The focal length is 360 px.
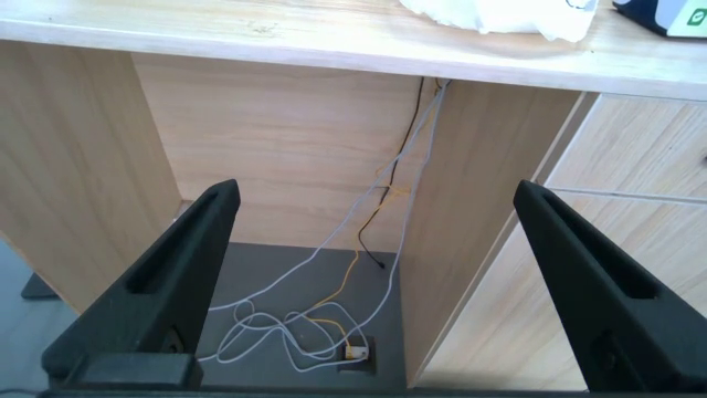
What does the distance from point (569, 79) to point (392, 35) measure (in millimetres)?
164

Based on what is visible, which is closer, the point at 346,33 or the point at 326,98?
the point at 346,33

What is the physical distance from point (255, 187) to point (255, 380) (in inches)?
22.55

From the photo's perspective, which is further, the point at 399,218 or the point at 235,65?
the point at 399,218

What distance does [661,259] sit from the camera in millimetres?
506

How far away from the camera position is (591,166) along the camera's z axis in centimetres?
39.4

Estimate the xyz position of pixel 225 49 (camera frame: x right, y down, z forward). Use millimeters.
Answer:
(-109, -133, 311)

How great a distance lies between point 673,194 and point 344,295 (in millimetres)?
961

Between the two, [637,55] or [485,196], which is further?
[485,196]

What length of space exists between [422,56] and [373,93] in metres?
0.602

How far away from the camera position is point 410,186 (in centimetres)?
110.0

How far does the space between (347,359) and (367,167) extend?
579 millimetres

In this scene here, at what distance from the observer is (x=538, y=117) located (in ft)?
1.469

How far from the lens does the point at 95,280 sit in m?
0.786

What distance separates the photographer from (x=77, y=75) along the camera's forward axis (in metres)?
0.703

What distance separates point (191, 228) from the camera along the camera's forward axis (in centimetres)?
10.4

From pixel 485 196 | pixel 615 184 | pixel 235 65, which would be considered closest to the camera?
pixel 615 184

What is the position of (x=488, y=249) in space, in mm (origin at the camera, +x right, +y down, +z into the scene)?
(208, 67, 563)

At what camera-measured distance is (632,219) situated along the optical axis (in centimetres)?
45.0

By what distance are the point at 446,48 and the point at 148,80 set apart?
83.1 cm

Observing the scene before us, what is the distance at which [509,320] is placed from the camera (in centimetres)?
66.4

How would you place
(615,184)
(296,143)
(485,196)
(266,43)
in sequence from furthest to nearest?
(296,143) → (485,196) → (615,184) → (266,43)

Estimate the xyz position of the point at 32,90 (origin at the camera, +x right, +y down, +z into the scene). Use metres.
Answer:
(-0.531, -0.191, 0.605)
